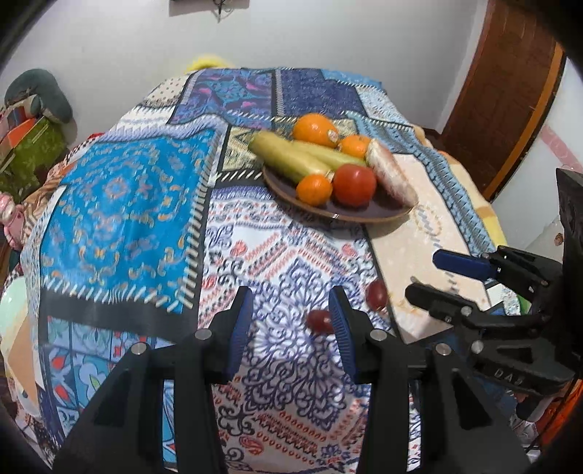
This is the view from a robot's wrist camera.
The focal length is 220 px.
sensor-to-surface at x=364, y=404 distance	13 cm
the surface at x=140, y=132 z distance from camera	28 cm
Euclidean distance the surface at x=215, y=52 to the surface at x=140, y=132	99 cm
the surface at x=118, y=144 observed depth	25 cm
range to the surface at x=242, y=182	25 cm
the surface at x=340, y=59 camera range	107 cm
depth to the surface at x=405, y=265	21 cm
